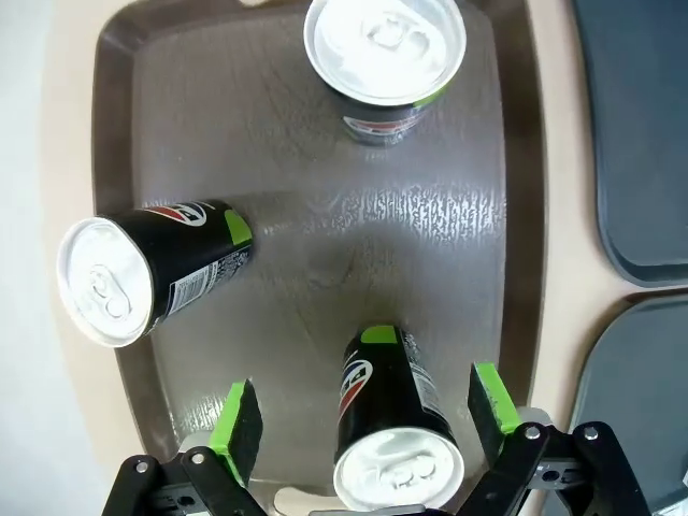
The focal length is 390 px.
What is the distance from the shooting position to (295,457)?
0.903 ft

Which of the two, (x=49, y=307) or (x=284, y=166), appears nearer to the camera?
(x=284, y=166)

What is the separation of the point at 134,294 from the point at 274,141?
5.41 inches

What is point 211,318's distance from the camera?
10.09 inches

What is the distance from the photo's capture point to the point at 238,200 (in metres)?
0.239

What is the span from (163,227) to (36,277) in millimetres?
230

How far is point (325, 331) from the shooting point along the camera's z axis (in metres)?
0.252

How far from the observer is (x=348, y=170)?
9.11 inches

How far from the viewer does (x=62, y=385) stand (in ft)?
0.947

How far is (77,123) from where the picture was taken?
0.237m

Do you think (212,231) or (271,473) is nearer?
(212,231)

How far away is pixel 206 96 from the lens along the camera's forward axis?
0.747ft

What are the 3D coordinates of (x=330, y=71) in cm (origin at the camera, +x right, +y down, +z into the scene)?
(-0.4, -5.9, 11.1)

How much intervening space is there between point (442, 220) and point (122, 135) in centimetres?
22.3

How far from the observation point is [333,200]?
236mm

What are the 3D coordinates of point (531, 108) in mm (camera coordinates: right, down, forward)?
(113, -93, 202)

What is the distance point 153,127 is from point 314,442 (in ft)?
0.834

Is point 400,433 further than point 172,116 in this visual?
No

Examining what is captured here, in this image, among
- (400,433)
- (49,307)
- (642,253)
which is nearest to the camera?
(400,433)

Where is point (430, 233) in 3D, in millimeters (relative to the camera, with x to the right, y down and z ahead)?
(53, -18, 235)

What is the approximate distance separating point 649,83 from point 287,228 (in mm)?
291

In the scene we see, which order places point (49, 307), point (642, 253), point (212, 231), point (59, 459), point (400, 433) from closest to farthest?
point (400, 433), point (212, 231), point (642, 253), point (49, 307), point (59, 459)

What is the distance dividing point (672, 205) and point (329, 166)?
0.261 m
